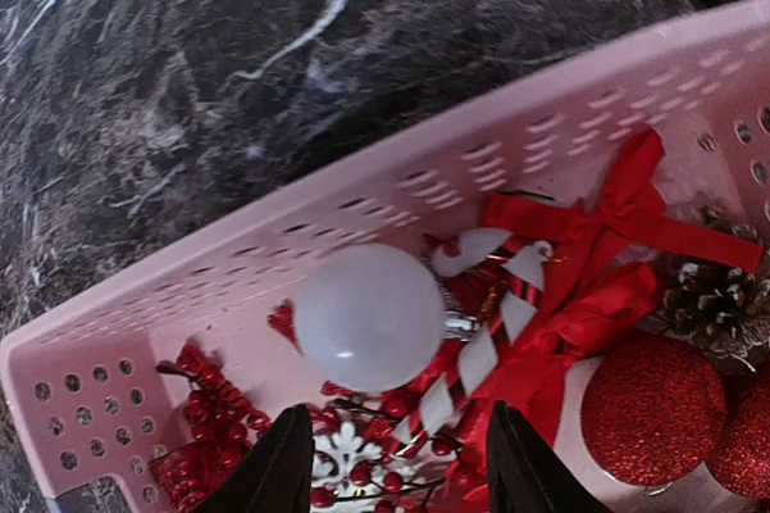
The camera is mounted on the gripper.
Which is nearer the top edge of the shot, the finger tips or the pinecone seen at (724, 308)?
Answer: The pinecone seen at (724, 308).
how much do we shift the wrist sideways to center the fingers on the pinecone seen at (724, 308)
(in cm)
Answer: Right: 9.9 cm.
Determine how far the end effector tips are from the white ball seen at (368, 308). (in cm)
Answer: 3.8 cm.
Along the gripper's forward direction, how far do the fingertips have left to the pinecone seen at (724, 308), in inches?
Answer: 0.8 in.
